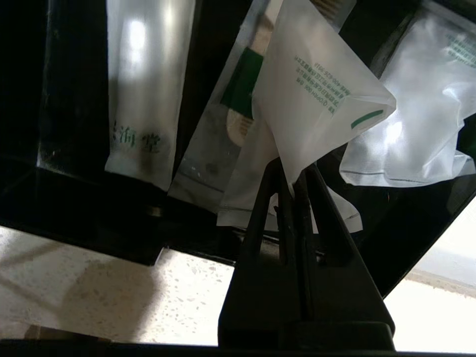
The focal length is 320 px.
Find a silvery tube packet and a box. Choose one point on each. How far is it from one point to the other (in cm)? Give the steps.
Silvery tube packet: at (144, 94), depth ≈ 13.8 cm
Box: at (10, 124), depth ≈ 13.6 cm
Gap across the image ≈ 5.9 cm
Depth gap = 13.8 − 13.6 = 0.2 cm
Distance = √(gap across the image² + depth gap²) = √(5.9² + 0.2²) = 5.9 cm
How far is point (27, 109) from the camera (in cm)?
14.4
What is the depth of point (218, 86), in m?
0.148
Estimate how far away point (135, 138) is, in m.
0.145
